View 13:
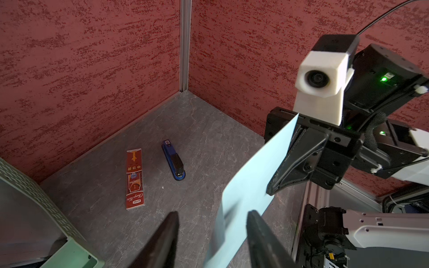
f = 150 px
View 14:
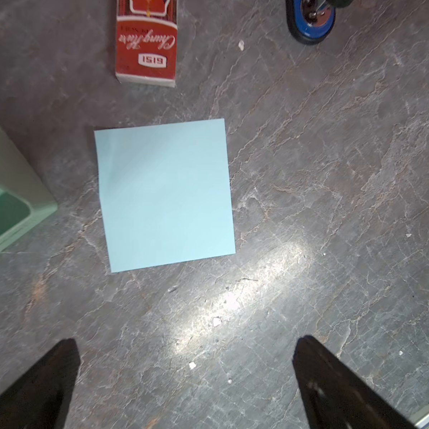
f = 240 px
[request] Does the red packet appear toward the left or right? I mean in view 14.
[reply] left
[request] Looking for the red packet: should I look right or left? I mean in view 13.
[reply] left
